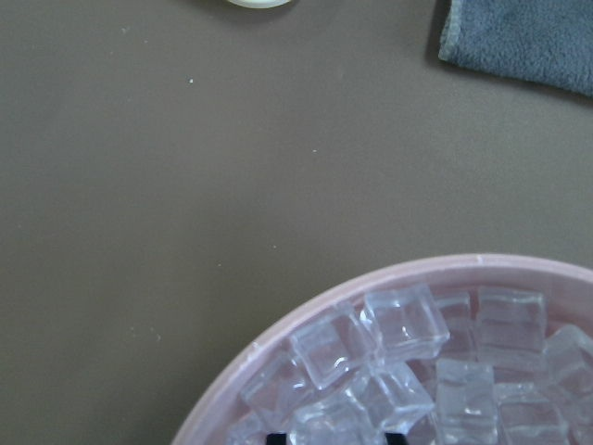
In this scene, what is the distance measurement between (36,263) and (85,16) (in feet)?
0.442

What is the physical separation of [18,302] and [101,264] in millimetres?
46

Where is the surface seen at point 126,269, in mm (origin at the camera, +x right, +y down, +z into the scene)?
(-88, 25, 219)

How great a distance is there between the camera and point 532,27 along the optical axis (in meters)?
0.217

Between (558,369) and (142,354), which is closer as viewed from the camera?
(558,369)

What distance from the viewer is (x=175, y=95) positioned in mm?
227

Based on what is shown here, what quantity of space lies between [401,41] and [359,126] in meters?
0.052

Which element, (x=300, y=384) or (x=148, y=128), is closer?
(x=300, y=384)

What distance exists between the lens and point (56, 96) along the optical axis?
0.227 meters

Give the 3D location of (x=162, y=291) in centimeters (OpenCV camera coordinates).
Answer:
(-6.9, 3.6, 21.8)

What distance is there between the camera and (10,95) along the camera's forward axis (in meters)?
0.227

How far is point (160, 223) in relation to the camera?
0.221 metres

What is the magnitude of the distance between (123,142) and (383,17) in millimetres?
153

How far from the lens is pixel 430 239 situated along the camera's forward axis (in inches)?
8.64

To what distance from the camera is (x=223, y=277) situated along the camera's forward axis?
0.717ft

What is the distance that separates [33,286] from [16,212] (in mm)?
39

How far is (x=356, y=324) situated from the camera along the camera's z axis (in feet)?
0.562

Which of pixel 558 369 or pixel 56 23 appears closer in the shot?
pixel 558 369

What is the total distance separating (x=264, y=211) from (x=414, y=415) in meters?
0.116

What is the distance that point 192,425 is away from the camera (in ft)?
0.518

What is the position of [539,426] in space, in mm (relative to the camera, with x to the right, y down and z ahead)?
(92, 79, 163)
